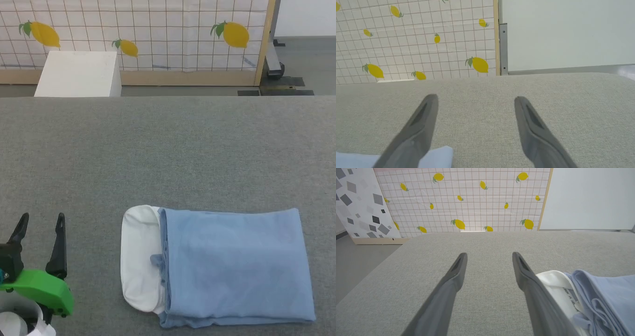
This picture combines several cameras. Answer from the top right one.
1. Estimate the true distance between the spot at (x=510, y=57) and the plain white wall @ (x=602, y=1). Use cm. Roughly is fine. Format: JSON
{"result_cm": 54}
2. Depth to the plain white wall @ (x=602, y=1), please. Use cm. Roughly is fine. Format: JSON
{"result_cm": 102}
3. camera to the spot at (x=581, y=38) distance pls
Use cm. Roughly is fine. Format: JSON
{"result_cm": 112}
4. What's nearer the camera in this picture, the spot at (x=372, y=54) or the spot at (x=510, y=57)? Format: JSON
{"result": "spot at (x=372, y=54)"}
